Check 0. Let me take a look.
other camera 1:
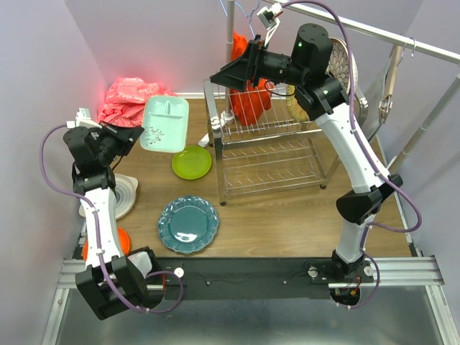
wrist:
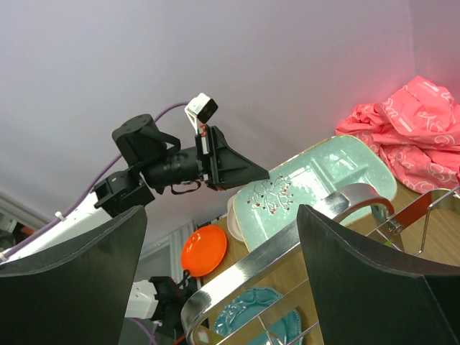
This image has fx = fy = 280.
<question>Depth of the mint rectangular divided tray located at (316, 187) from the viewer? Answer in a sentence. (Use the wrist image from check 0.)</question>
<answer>It's 40.7 cm away.</answer>
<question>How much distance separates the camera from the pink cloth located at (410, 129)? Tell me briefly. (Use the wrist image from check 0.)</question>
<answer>57.2 cm or so.</answer>
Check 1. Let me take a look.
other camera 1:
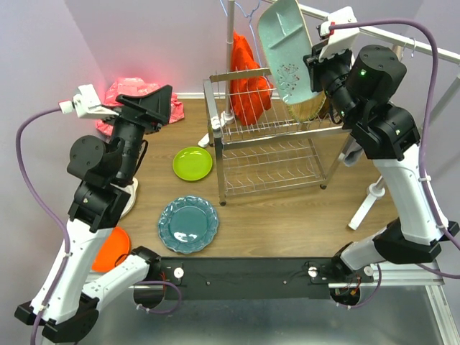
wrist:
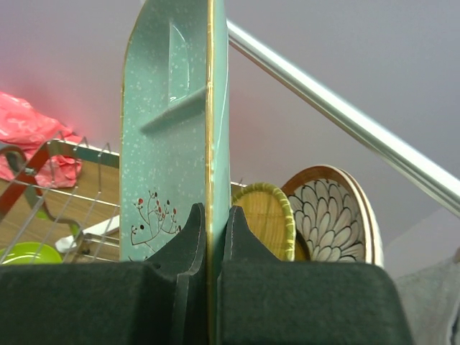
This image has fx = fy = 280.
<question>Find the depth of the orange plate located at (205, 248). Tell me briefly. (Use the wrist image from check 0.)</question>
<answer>Estimated at 79.0 cm.</answer>
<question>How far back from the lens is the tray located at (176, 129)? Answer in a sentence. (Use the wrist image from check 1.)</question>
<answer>The camera is 18.4 cm from the tray located at (176, 129).</answer>
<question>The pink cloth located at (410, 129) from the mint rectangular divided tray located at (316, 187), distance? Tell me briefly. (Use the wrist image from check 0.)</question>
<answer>Best guess: 31.4 cm.</answer>
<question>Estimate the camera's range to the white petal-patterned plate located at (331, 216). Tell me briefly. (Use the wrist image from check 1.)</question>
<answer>Approximately 27.6 cm.</answer>
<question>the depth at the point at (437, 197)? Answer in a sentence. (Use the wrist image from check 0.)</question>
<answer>That's 22.7 cm.</answer>
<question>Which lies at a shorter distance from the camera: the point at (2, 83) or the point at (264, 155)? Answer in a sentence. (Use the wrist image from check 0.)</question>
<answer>It looks like the point at (2, 83) is nearer.</answer>
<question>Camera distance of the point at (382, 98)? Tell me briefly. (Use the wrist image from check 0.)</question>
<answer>About 74.8 cm from the camera.</answer>
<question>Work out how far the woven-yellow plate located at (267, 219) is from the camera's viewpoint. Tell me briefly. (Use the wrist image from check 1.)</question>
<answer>27.8 cm or so.</answer>
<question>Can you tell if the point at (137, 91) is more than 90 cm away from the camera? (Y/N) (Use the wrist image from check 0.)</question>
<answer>N</answer>
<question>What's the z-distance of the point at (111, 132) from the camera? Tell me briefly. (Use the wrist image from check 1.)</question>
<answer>Approximately 77.5 cm.</answer>
